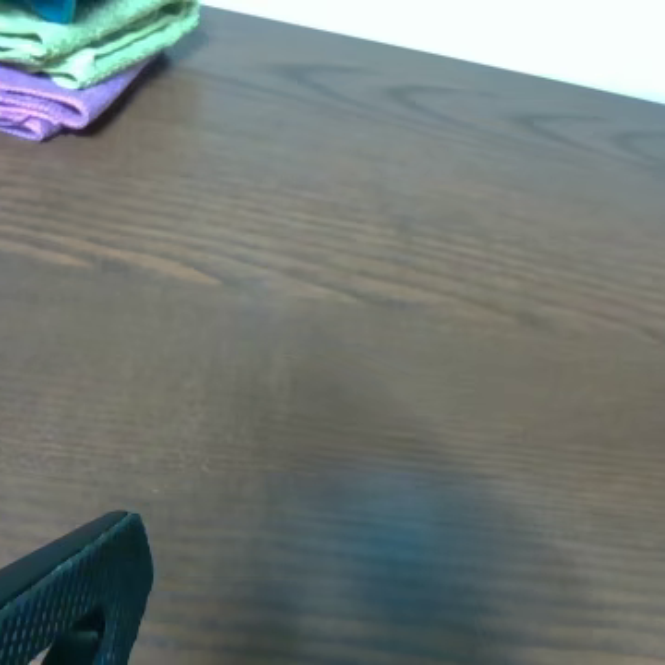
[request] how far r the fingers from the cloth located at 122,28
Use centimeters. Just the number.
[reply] 41.9
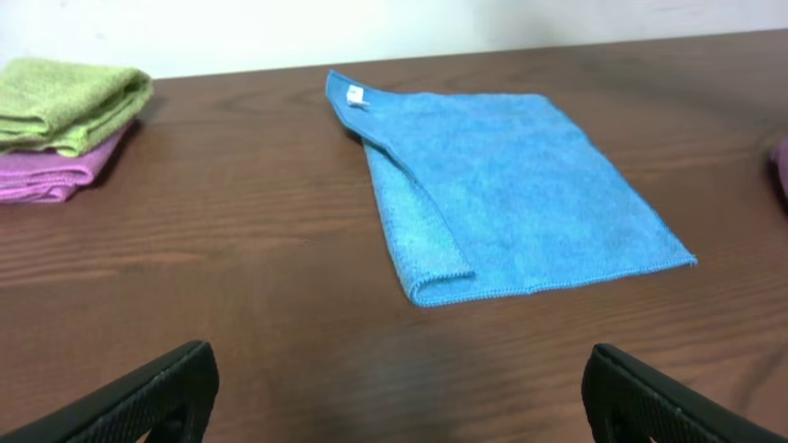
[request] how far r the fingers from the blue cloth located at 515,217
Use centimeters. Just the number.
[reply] 27.6
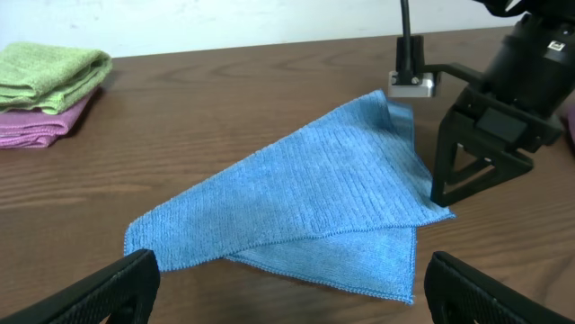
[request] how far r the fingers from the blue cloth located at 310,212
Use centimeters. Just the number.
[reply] 18.9
